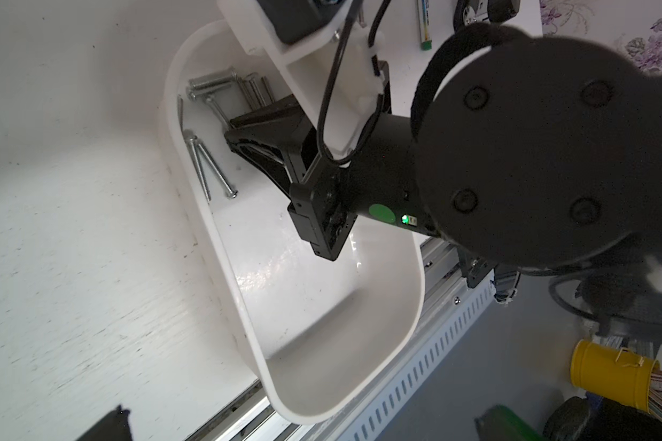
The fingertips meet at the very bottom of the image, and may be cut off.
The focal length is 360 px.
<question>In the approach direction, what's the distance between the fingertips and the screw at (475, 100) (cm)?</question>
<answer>5.2 centimetres from the fingertips.</answer>
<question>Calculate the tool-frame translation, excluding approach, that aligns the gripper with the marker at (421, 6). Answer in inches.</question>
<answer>You'd move 4.5 inches to the right and 4.2 inches up.</answer>
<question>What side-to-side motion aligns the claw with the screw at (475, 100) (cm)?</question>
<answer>5.0 centimetres to the right, more or less.</answer>
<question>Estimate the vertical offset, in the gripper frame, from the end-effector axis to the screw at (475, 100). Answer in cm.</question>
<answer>The up/down move of the end effector in its own frame that lines it up with the screw at (475, 100) is 6.9 centimetres up.</answer>
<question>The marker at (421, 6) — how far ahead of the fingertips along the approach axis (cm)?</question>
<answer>Around 36.1 centimetres to go.</answer>
